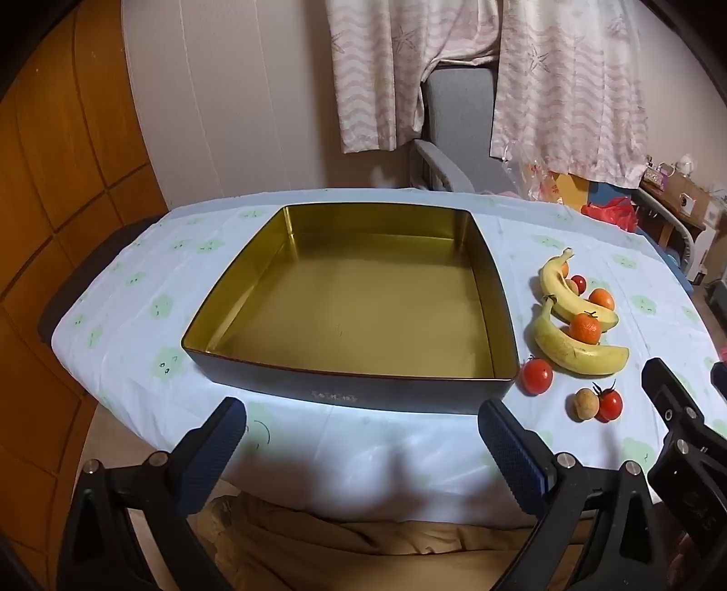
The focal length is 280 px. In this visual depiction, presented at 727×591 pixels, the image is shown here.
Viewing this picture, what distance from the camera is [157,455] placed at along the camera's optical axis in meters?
0.061

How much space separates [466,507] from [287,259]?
35.4 cm

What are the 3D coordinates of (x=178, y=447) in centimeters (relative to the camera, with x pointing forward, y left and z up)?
(6.7, 5.7, -4.1)

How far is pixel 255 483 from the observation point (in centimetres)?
17.7

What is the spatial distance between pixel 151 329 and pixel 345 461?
1.023ft

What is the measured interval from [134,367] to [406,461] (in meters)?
0.329

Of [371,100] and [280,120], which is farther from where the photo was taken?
[280,120]

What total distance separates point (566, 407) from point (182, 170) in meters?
1.780

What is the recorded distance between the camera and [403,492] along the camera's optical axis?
169 mm

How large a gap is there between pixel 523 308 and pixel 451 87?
965mm

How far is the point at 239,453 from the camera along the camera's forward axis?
19.3cm

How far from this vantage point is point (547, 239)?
38.6cm

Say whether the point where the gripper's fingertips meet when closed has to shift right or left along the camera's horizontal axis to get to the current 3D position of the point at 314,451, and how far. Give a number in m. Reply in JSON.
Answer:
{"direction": "left", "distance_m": 0.035}

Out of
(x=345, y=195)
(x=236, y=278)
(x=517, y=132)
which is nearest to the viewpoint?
(x=236, y=278)

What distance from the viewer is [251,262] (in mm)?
325

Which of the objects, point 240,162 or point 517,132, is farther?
point 240,162

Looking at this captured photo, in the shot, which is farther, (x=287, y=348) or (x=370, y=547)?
(x=287, y=348)

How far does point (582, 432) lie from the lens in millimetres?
172

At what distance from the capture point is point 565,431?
178 mm

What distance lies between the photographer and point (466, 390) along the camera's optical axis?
18.0 cm

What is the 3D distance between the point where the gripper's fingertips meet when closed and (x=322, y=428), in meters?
0.099

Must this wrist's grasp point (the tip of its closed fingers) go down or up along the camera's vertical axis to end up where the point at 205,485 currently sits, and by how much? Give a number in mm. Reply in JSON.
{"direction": "down", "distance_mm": 18}

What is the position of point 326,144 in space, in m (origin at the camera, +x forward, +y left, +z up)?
(1.129, 0.162, 0.814)

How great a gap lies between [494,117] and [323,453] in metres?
1.160

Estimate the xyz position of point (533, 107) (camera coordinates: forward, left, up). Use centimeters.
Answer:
(68.3, -66.0, 80.2)

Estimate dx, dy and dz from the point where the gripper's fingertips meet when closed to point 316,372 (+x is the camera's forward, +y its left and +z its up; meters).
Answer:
(0.055, 0.030, -0.002)

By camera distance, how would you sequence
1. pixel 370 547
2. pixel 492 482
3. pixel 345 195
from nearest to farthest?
1. pixel 370 547
2. pixel 492 482
3. pixel 345 195
